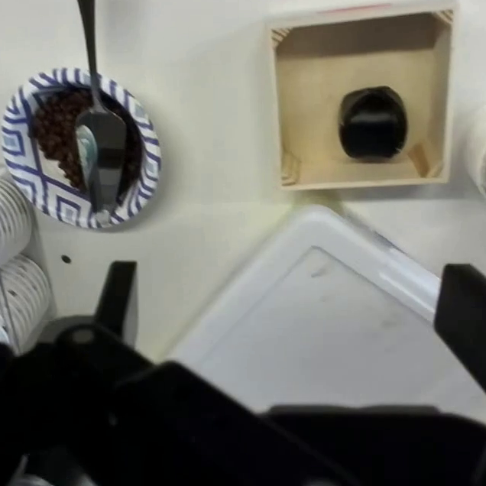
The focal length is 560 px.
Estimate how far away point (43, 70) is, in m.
0.522
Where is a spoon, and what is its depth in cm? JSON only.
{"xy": [100, 125], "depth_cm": 49.2}
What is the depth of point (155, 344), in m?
0.623
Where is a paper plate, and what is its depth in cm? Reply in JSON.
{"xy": [45, 186], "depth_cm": 53.5}
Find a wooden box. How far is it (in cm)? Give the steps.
Position in the image: (351, 49)
Opposite edges: (361, 5), (376, 185)
Span in pixels = √((376 - 361)² + (185 - 5)²) = 181 px
Real span ≈ 13.7 cm
Depth = focal length × real span / span in pixels = 560 × 13.7 / 181 = 42.4 cm
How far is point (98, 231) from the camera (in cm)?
57.8
